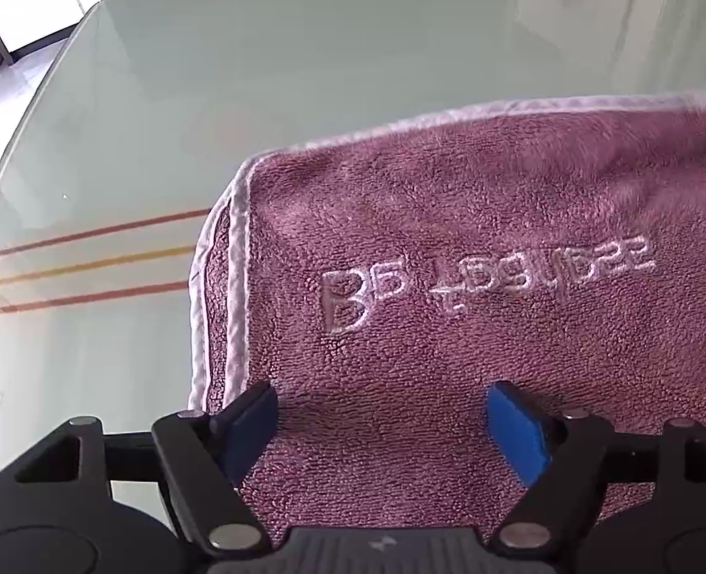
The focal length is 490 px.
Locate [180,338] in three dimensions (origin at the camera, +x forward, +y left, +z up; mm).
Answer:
(183, 66, -20)

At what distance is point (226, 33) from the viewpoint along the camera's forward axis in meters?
0.29

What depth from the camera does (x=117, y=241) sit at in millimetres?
213

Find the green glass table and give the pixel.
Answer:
(345, 51)

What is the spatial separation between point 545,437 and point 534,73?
8.38 inches

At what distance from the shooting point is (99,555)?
0.05m

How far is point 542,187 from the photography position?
187mm

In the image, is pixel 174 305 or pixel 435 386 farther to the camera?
pixel 174 305

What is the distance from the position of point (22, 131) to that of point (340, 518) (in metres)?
0.32

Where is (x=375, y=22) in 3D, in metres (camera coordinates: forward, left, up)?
(0.279, -0.012, 0.163)

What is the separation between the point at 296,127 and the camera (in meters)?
0.23

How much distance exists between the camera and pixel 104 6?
1.191ft

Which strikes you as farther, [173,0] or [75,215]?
[173,0]

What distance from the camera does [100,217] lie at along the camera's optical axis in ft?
0.73

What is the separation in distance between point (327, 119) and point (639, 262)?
15.6 cm

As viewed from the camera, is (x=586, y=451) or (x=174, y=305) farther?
(x=174, y=305)

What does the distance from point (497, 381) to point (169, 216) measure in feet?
0.51

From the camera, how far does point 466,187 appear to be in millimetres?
193

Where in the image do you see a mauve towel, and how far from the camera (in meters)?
[576, 216], 0.178 meters
